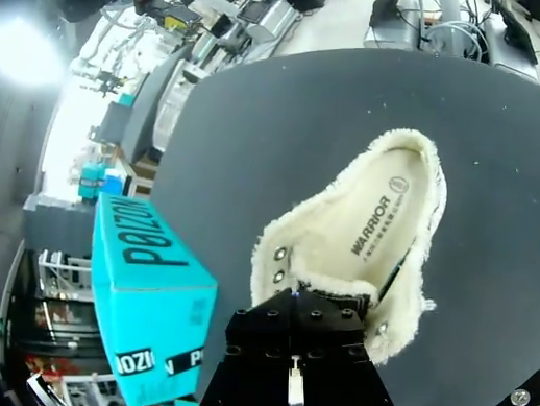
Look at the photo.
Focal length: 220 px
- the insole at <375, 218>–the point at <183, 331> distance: 29.0 centimeters
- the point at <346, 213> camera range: 14.7 centimeters
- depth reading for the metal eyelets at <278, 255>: 13.4 centimeters
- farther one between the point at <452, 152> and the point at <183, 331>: the point at <183, 331>
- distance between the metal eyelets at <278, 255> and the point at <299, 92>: 23.2 centimeters
